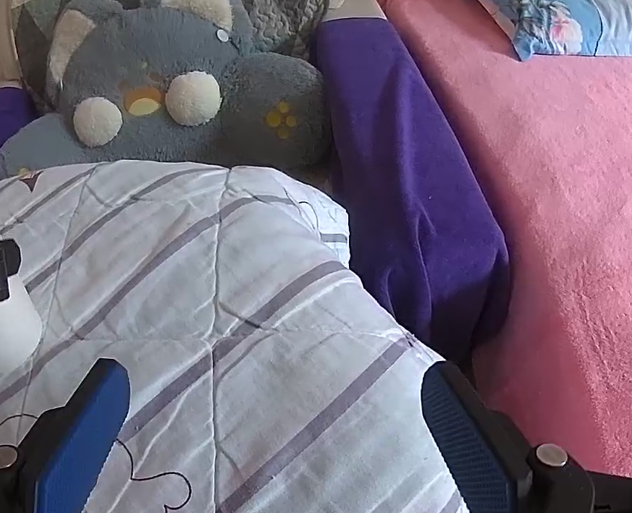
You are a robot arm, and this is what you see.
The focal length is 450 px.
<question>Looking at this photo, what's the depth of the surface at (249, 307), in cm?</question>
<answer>About 22.4 centimetres.</answer>
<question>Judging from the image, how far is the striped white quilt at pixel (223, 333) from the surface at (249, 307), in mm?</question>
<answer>About 19 millimetres.</answer>
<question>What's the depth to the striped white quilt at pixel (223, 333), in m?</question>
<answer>About 0.216 metres.</answer>
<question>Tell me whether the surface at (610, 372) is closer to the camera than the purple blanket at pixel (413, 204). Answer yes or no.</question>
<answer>Yes.</answer>
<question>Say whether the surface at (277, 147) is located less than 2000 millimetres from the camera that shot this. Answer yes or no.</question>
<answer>Yes.</answer>
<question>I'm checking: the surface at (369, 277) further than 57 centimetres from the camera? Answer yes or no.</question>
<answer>No.</answer>
